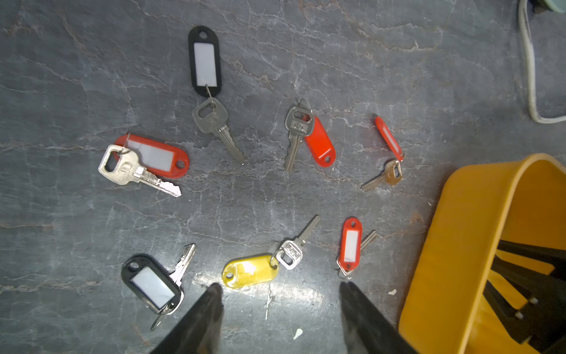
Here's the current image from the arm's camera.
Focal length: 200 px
how far do my fingers have to go to hit the black tag located at (x=201, y=31), each way
Tell me briefly.
Looks like 0.061 m to the left, 0.114 m up and 0.119 m forward.
How much space is there between your fingertips and the yellow-tagged key located at (x=252, y=270)? Tell me briefly.
0.084 m from the fingertips.
If we only count the gripper's forward direction, how far is the yellow storage box located at (x=500, y=201) from the fingertips? Tell me briefly.
About 0.081 m.
What side-to-side motion aligns the claw with the yellow storage box located at (x=500, y=201)? Tell me briefly.
Roughly 0.189 m to the right.
